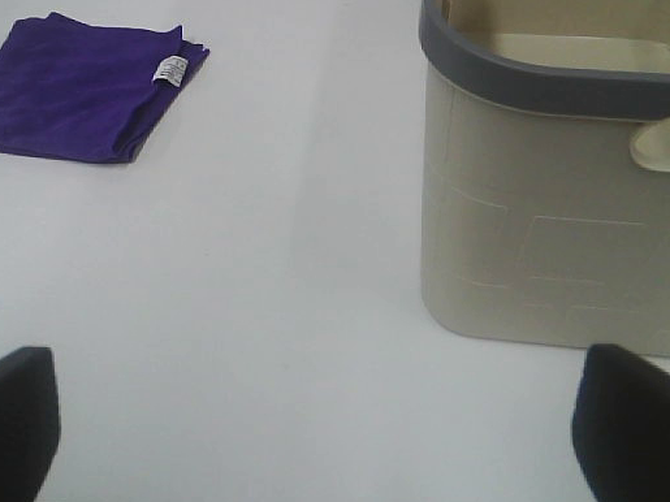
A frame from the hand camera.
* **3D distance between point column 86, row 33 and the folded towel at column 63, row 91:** 0.089m
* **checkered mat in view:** False
